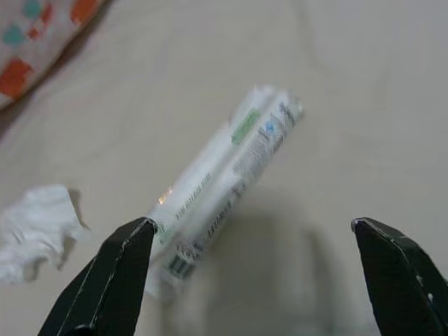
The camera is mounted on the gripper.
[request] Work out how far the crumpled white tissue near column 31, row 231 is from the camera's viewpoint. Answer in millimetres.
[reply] Close to 220 mm.
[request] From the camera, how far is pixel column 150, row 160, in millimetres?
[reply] About 229 mm from the camera.
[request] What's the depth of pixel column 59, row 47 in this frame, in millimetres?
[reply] Around 272 mm.
